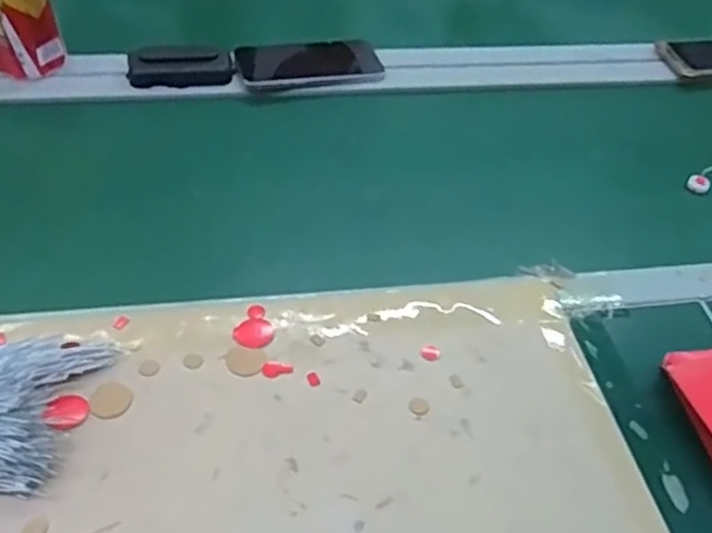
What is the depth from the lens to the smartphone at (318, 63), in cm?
77.4
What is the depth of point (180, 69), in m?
0.724
